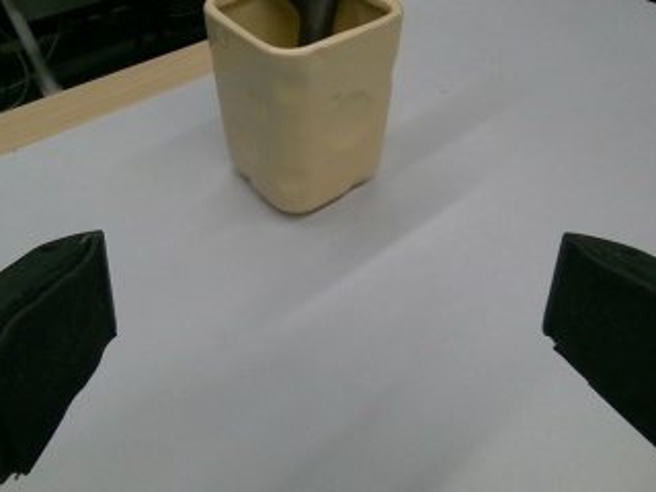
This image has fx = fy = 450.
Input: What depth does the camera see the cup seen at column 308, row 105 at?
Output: 21.2 centimetres, roughly.
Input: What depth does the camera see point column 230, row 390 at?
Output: 20.3 centimetres, roughly.
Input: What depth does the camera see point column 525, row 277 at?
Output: 25.3 centimetres, roughly.
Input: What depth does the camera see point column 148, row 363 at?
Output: 20.9 centimetres, roughly.
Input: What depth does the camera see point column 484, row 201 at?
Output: 29.0 centimetres, roughly.
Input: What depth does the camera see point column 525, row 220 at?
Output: 28.1 centimetres, roughly.
